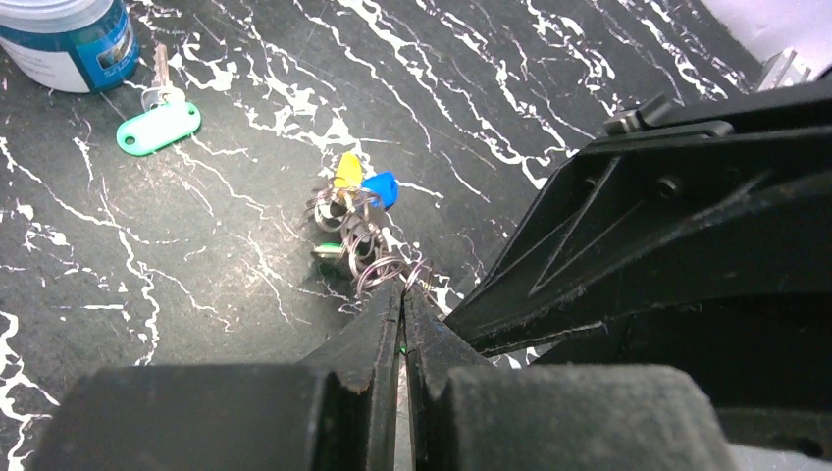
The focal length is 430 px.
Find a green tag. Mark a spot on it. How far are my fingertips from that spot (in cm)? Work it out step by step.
Where the fingertips would meet: at (401, 290), depth ≈ 14.9 cm
Green tag: at (163, 125), depth ≈ 25.6 cm
Forward = object depth - fingertip depth = 25.6 - 14.9 = 10.7 cm
Right of the fingertips ≈ -14.7 cm
Down from the fingertips ≈ -8.8 cm
Straight-line distance = √(forward² + right² + down²) = √(10.7² + (-14.7)² + (-8.8)²) = 20.2 cm
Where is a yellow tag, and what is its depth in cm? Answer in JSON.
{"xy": [347, 174], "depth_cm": 26.9}
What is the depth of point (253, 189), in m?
0.27
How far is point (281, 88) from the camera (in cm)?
29.3
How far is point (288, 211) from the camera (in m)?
0.27
